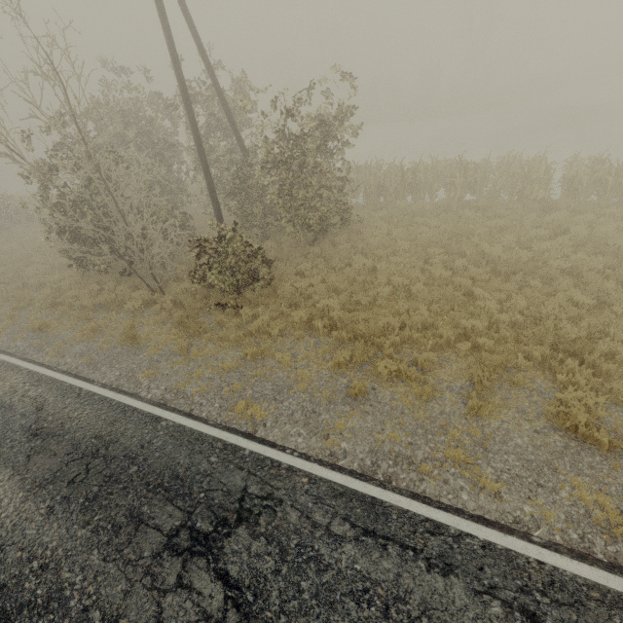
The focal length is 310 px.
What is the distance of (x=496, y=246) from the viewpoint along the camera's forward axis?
33.3ft

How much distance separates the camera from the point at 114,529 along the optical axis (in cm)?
514

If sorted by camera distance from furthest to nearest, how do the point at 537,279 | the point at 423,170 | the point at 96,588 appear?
the point at 423,170
the point at 537,279
the point at 96,588

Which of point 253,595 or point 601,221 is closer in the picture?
point 253,595

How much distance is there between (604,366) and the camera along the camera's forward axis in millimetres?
6270

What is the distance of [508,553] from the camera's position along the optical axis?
420 cm

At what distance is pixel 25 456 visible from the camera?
21.7 ft

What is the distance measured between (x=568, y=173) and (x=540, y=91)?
31977 mm

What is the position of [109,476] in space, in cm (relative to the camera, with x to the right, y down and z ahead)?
(-385, 315, 594)

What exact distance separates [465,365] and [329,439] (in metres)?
3.54

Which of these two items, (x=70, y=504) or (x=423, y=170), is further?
(x=423, y=170)

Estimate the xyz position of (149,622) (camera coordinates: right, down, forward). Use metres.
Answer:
(-2.14, 4.11, 4.12)

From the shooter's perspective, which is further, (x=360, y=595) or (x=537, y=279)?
(x=537, y=279)

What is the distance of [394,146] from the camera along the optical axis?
28.8m

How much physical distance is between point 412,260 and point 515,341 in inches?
170

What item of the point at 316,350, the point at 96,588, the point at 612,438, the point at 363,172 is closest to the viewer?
the point at 96,588

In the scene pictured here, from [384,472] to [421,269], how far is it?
7.28 meters

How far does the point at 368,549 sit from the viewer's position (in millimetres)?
4434

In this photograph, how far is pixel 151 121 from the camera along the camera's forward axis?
13.9 m

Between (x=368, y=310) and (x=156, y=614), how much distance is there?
25.0 ft

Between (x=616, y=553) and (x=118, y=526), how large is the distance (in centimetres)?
733
